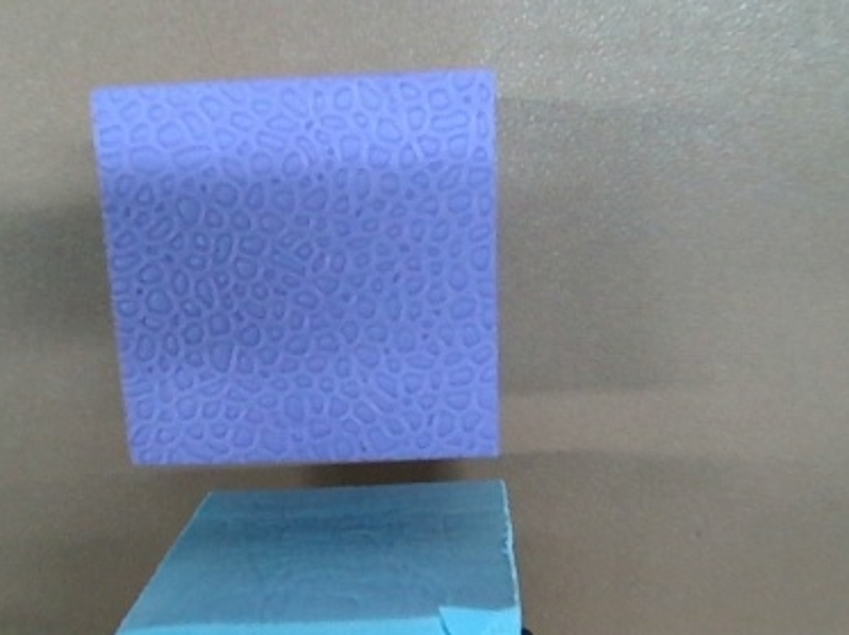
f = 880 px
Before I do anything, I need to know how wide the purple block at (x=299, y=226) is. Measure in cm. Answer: 5.7cm
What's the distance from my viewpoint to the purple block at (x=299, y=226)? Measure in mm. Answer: 129mm
